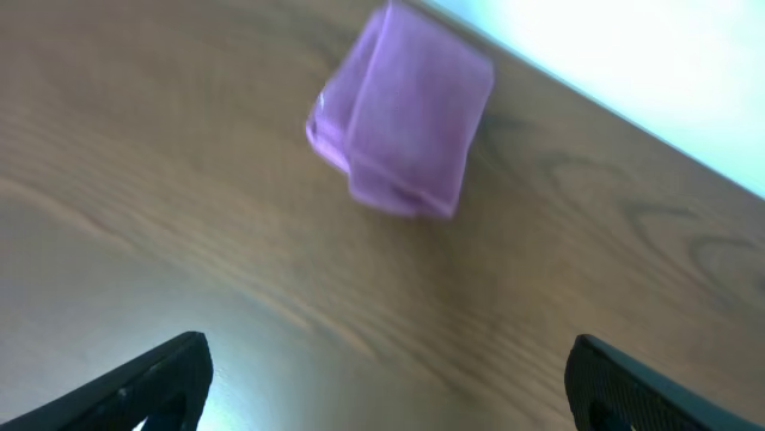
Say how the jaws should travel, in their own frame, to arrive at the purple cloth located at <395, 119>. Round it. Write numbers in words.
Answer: One centimetre to the right, one centimetre up, twenty-four centimetres forward.
